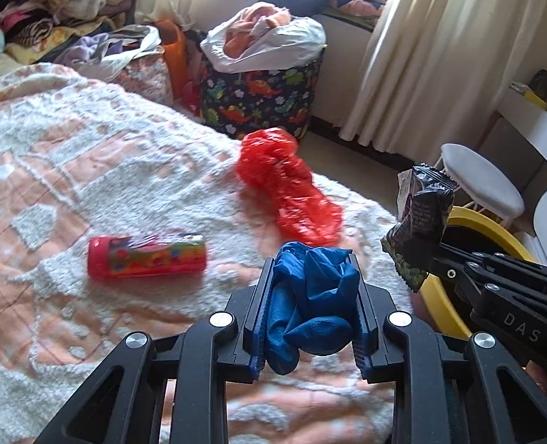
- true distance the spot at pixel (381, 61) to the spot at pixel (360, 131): 0.368 m
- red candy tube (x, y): (147, 259)
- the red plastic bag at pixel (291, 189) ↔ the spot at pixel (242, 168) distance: 0.056 m
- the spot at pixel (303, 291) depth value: 0.096 m
